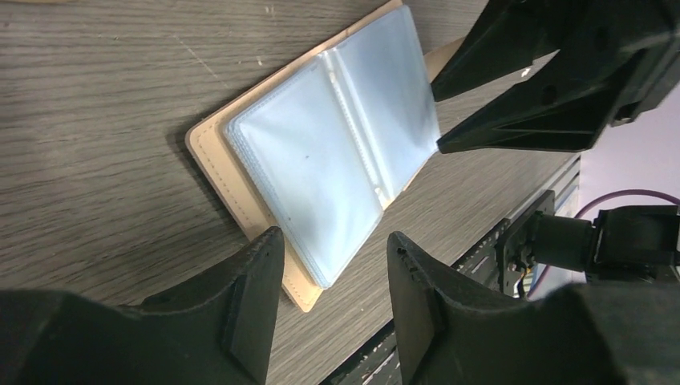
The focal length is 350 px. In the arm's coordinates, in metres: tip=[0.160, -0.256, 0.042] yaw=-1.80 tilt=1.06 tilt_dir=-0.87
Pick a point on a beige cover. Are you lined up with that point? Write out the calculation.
Beige cover: at (211, 150)
Going straight down, the gripper lands at: (303, 230)
Offset right in the picture ≈ -0.042 m
Offset up in the picture ≈ 0.035 m
Picture right, in the arm's axes = (cos(yaw), sin(yaw)) = (cos(-1.80), sin(-1.80)) = (-0.227, -0.974)
Picture up, in the arm's axes = (-sin(yaw), cos(yaw)) = (0.974, -0.227)
Move = offset right × picture right + offset up × picture up = -0.042 × (-0.227, -0.974) + 0.035 × (0.974, -0.227) = (0.044, 0.033) m
New position = tip + move = (0.160, -0.256) + (0.044, 0.033) = (0.204, -0.223) m
Length of the move = √(0.044² + 0.033²) = 0.055 m
Lined up (within 0.02 m)? 0.055 ≥ 0.02, so no
